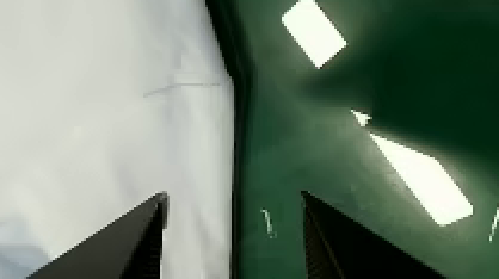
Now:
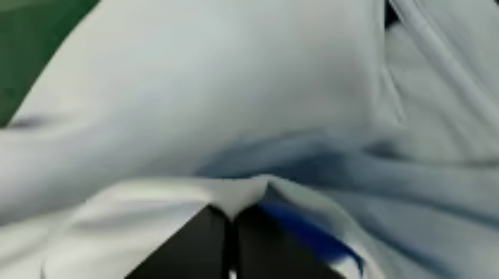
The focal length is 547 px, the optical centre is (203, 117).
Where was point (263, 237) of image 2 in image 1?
on the gripper
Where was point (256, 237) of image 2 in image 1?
on the gripper
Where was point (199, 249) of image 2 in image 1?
on the gripper
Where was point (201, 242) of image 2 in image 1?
on the gripper
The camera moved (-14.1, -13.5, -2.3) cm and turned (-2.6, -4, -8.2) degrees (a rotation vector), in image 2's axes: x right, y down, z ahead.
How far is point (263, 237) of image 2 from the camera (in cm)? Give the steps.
In image 1: it moves with the camera, so can't triangulate
Depth ≈ 15.4 cm
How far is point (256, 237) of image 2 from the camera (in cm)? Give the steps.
In image 1: it moves with the camera, so can't triangulate
Depth ≈ 15.4 cm
